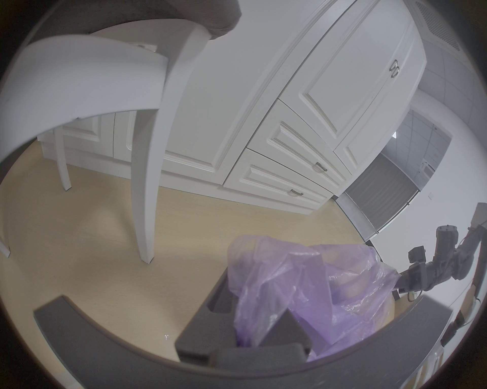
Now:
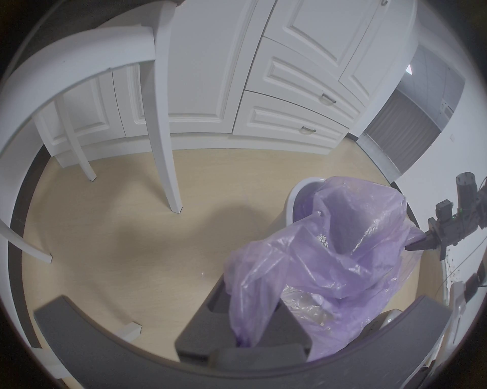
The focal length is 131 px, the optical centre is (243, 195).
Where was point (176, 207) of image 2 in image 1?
[147, 259]
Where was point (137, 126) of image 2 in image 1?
[127, 151]
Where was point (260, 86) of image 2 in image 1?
[261, 147]
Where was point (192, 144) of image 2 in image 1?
[180, 186]
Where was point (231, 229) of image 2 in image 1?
[203, 292]
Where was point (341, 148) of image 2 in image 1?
[322, 208]
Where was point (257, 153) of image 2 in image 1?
[243, 208]
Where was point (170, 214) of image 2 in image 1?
[139, 263]
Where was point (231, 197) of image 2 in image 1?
[208, 255]
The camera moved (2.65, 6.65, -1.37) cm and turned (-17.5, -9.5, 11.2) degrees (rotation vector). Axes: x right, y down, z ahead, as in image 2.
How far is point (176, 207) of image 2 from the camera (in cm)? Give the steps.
Same point in image 1: (147, 259)
Lens distortion: too large to triangulate
Depth ≈ 33.0 cm
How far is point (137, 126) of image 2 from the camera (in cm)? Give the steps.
Same point in image 1: (127, 151)
Lens distortion: too large to triangulate
Depth ≈ 33.2 cm
